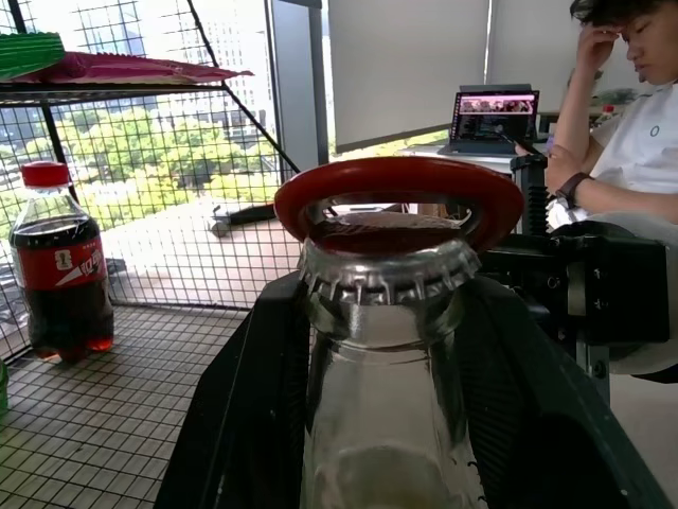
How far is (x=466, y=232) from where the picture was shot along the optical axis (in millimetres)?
76

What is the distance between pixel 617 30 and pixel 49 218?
102.0 centimetres

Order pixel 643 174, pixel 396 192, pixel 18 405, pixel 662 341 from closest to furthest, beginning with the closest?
pixel 396 192 → pixel 662 341 → pixel 18 405 → pixel 643 174

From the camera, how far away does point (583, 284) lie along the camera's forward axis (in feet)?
0.483

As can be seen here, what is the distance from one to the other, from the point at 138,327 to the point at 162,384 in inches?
3.90

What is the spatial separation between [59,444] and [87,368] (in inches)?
3.21

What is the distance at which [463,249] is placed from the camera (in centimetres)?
7.3

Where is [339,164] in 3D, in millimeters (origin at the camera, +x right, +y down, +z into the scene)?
(0, -14, 66)

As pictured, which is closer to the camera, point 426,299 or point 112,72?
point 426,299

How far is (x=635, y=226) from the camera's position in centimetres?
16.4

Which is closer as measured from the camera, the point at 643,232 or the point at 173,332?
the point at 643,232

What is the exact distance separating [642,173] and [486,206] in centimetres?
96.2

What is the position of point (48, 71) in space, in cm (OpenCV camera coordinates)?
(-12.1, -7.6, 17.0)

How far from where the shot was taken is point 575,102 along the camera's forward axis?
87.3 centimetres

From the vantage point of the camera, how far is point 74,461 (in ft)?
0.781

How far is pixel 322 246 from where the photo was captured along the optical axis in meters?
0.073

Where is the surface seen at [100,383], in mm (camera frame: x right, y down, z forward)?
(-178, 95, 304)

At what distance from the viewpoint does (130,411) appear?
274mm

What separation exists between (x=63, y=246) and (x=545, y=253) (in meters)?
0.322

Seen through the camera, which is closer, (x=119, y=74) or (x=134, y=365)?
(x=119, y=74)

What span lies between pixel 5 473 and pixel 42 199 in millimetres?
187

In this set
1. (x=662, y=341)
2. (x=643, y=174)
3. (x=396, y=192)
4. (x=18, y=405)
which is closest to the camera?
(x=396, y=192)

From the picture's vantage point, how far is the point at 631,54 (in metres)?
0.839
